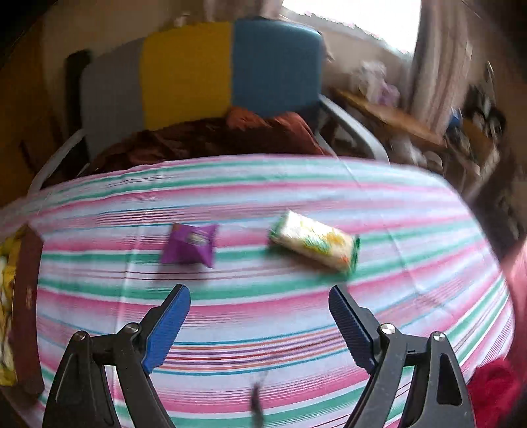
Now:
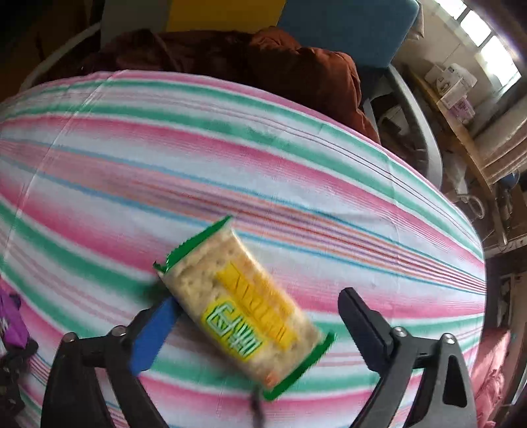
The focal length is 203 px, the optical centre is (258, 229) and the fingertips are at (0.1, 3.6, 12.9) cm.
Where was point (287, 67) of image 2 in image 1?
[267, 137]
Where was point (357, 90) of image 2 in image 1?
[311, 135]
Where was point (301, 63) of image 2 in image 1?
[274, 132]
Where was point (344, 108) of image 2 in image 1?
[310, 148]
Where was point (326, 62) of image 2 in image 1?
[289, 127]
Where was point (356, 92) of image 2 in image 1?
[311, 136]
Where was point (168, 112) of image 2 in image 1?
[224, 177]
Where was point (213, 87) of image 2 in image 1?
[238, 159]
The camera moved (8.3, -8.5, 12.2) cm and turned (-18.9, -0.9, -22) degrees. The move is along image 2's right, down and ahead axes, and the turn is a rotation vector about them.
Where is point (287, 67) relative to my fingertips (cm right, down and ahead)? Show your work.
Match in image 1: (267, 137)
Lens distortion: large, but it has little effect on this depth
Corrected for the turn = (267, 137) rotated by (18.9, 0.9, 22) degrees = (330, 54)
Parallax in x = 330 - 287 = 43 px
Pixels from centre = 330 - 258 = 72 px
Depth = (focal length * move right - pixels from centre * move ahead) / parallax = (203 * 8.3 - 72 * 12.2) / 43 = (1684.9 - 878.4) / 43 = 806.5 / 43 = 18.8 cm
Right of the camera ~ 3.5 cm
Down from the camera ~ -19.9 cm
Offset = (right, down, depth) - fingertips = (3.5, -19.9, 18.8) - (0.1, 3.6, 12.9) = (3.4, -23.5, 5.9) cm
If I closed now, would that point be between the fingertips? no
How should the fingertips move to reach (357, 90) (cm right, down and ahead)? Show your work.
Match in image 1: (311, 135)
Lens distortion: too large to triangulate
Estimated depth ~ 17.6 cm
Right of the camera ~ 11.7 cm
Down from the camera ~ -16.4 cm
Offset = (right, down, depth) - fingertips = (11.7, -16.4, 17.6) - (0.1, 3.6, 12.9) = (11.6, -20.0, 4.7) cm
If I closed now, would that point be between the fingertips? no
